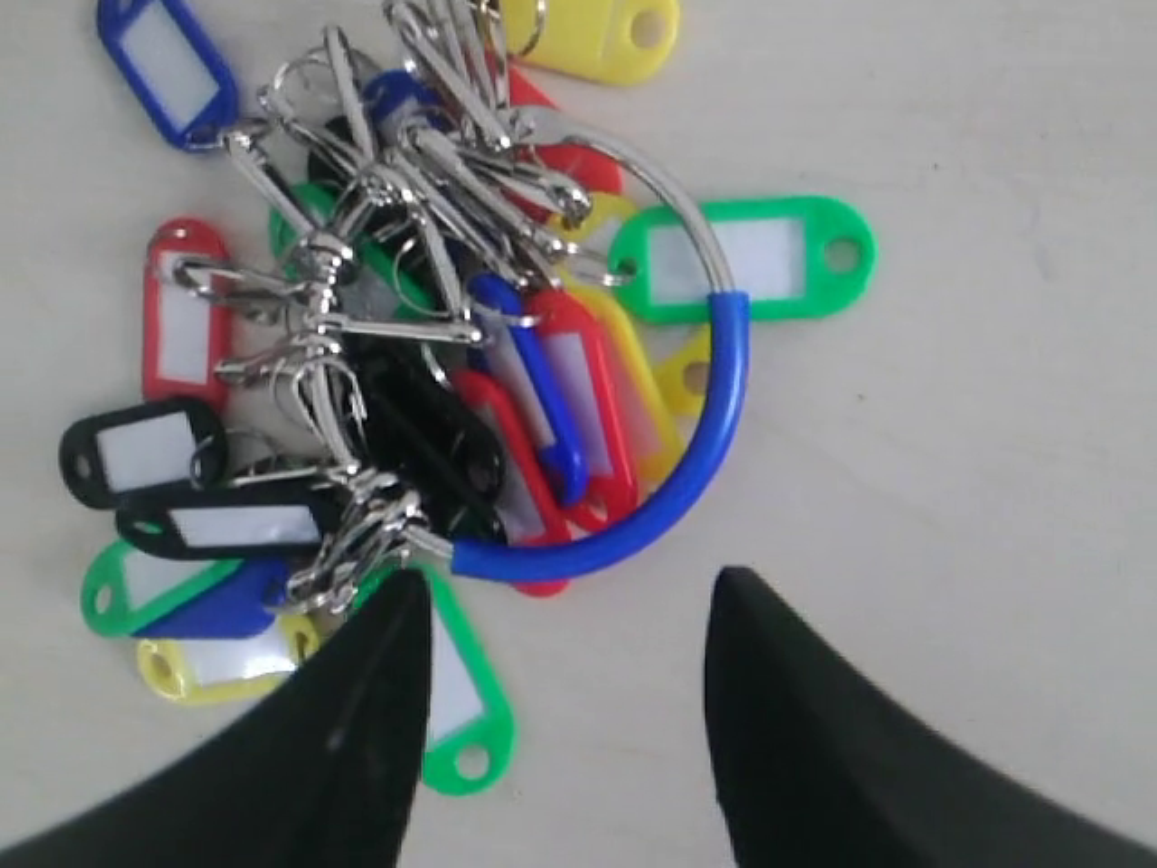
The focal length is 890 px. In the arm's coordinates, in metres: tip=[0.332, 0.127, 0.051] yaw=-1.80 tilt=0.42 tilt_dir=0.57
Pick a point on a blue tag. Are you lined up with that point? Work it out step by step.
Blue tag: pixel (158, 46)
Where the gripper would land: (642, 556)
Error right in the image: about -0.116 m
Error up in the image: about 0.102 m
Image right, in the arm's axes = (cos(yaw), sin(yaw)) = (cos(-1.80), sin(-1.80)) = (-0.227, -0.974)
Image up, in the arm's axes = (-sin(yaw), cos(yaw)) = (0.974, -0.227)
Move = error right * image right + error up * image up = -0.116 * (-0.227, -0.974) + 0.102 * (0.974, -0.227) = (0.126, 0.090) m
Target = tip + move = (0.332, 0.127) + (0.126, 0.090) = (0.458, 0.217) m
Length of the move = sqrt(0.126^2 + 0.090^2) = 0.155 m
Lined up (within 0.02 m)? 0.155 >= 0.02, so no
